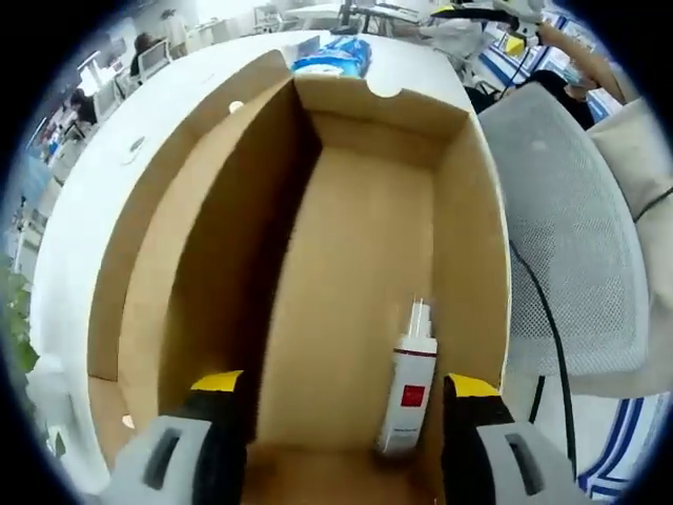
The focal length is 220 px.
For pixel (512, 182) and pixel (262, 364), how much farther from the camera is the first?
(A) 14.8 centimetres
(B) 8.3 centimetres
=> B
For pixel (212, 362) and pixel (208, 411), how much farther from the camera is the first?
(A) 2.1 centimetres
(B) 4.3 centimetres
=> B
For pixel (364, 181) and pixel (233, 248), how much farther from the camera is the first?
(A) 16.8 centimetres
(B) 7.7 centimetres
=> B
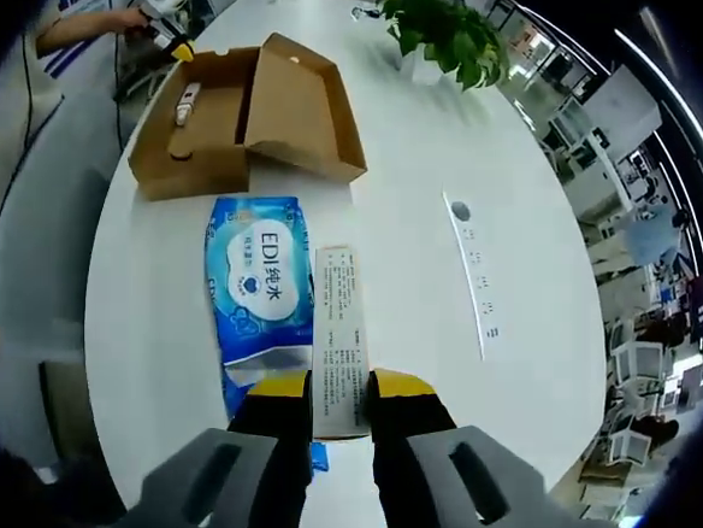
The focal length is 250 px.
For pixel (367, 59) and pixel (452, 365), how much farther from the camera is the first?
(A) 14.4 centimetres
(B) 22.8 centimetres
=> B
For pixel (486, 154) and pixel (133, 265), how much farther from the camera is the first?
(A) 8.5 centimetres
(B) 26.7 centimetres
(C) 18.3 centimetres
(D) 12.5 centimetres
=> B
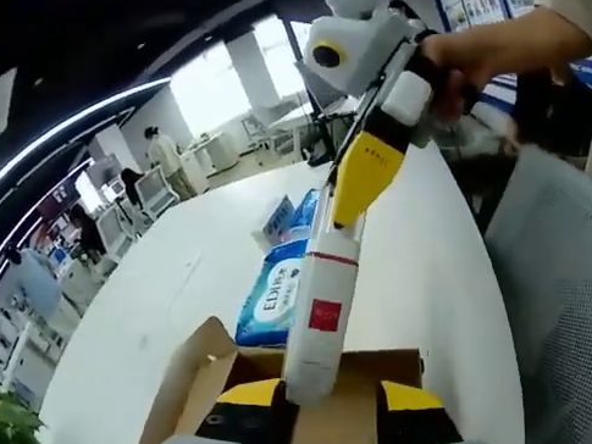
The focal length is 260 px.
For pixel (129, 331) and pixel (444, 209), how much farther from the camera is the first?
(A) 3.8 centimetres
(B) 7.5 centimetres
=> B
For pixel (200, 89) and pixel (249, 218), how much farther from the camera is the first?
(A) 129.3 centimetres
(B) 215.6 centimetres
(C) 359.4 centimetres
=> C
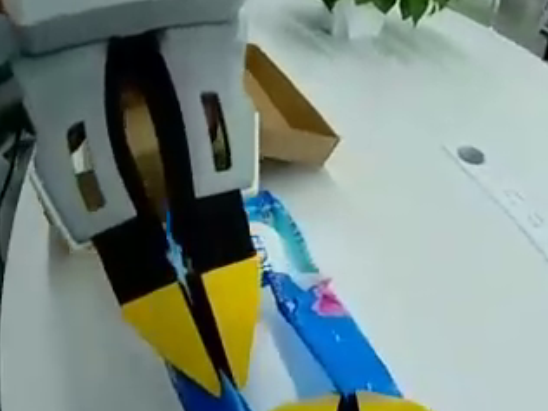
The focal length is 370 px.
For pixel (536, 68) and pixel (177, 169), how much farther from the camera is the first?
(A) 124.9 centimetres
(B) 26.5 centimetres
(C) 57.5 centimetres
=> C
